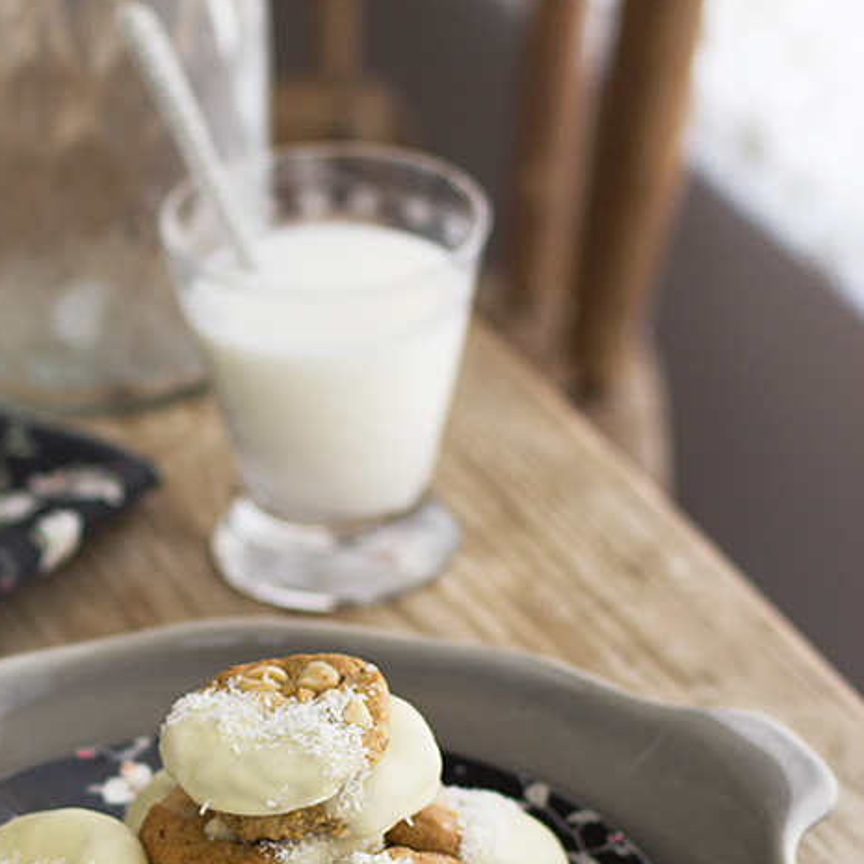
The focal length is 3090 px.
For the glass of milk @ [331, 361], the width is 0.079 m.
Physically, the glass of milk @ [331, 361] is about 0.146 m in length.
